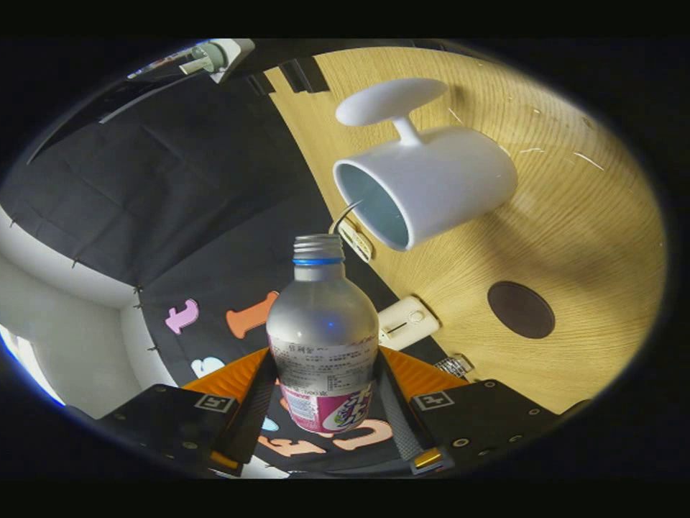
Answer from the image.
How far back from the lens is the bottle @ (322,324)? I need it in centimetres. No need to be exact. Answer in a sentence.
It's roughly 10 centimetres from the lens.
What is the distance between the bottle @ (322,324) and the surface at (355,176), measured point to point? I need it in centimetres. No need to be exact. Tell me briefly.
About 10 centimetres.
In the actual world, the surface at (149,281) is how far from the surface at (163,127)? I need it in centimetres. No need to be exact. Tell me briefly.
Straight line: 93 centimetres.
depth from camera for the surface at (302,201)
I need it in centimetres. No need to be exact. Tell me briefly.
Roughly 99 centimetres from the viewpoint.
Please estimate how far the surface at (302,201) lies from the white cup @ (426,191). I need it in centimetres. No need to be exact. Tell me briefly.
About 96 centimetres.
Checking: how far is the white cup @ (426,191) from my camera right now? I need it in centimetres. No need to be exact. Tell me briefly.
10 centimetres, roughly.
